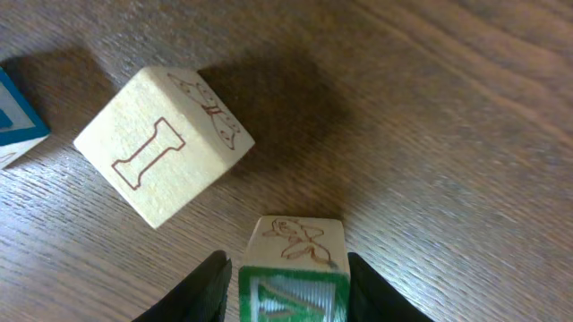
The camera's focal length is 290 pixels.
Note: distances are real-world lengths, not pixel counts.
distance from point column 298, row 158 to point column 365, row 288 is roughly 47 mm
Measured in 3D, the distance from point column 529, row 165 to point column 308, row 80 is 77 mm.
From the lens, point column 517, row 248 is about 101 mm away.
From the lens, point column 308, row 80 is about 95 mm away.
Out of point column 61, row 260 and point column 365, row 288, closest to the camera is point column 365, row 288.
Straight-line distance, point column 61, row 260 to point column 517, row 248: 181 mm.
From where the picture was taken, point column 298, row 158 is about 102 mm away.
